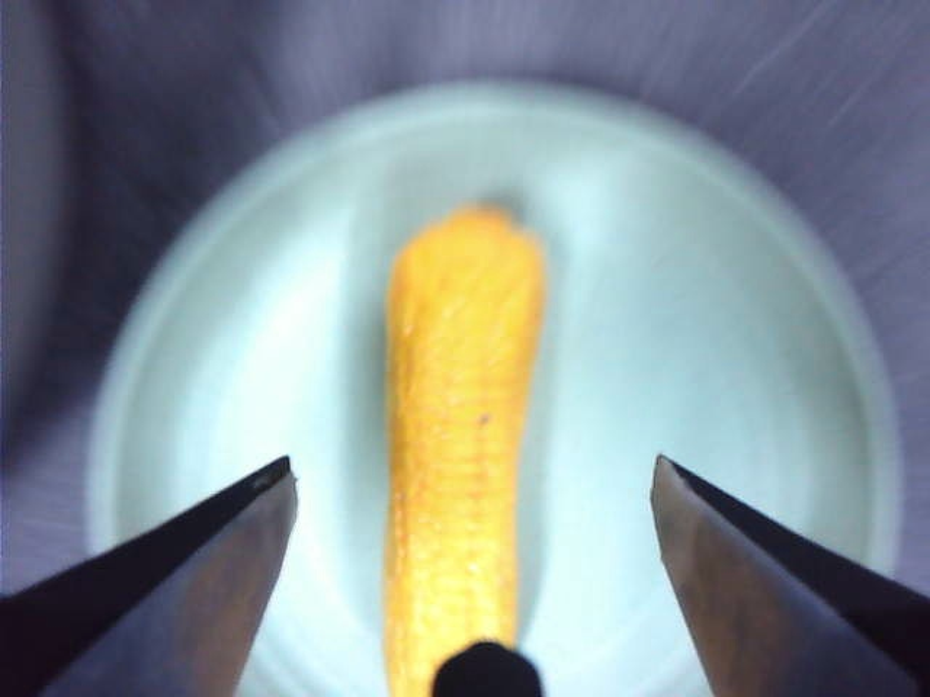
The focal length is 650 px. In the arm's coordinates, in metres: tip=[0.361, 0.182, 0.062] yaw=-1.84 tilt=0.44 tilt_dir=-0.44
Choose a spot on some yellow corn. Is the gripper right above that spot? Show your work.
Yellow corn: at (467, 282)
Where the gripper would land: (470, 464)
Gap right in the picture ≈ -0.001 m
Gap up in the picture ≈ 0.041 m
Picture right, in the arm's axes = (cos(yaw), sin(yaw)) = (cos(-1.84), sin(-1.84)) = (-0.266, -0.964)
Picture up, in the arm's axes = (-sin(yaw), cos(yaw)) = (0.964, -0.266)
Move = gap right · picture right + gap up · picture up = -0.001 · (-0.266, -0.964) + 0.041 · (0.964, -0.266) = (0.040, -0.010) m
Goal = tip + move = (0.361, 0.182) + (0.040, -0.010) = (0.401, 0.172) m
Distance to move = √(0.040² + (-0.010)²) = 0.041 m
Lined up (within 0.02 m)? 0.041 ≥ 0.02, so no
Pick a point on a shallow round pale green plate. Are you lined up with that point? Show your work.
Shallow round pale green plate: at (708, 341)
Where the gripper would land: (470, 464)
Gap right in the picture ≈ 0.069 m
Gap up in the picture ≈ 0.031 m
Picture right, in the arm's axes = (cos(yaw), sin(yaw)) = (cos(-1.84), sin(-1.84)) = (-0.266, -0.964)
Picture up, in the arm's axes = (-sin(yaw), cos(yaw)) = (0.964, -0.266)
Move = gap right · picture right + gap up · picture up = 0.069 · (-0.266, -0.964) + 0.031 · (0.964, -0.266) = (0.012, -0.075) m
Goal = tip + move = (0.361, 0.182) + (0.012, -0.075) = (0.373, 0.107) m
Distance to move = √(0.012² + (-0.075)²) = 0.076 m
Lined up (within 0.02 m)? 0.076 ≥ 0.02, so no
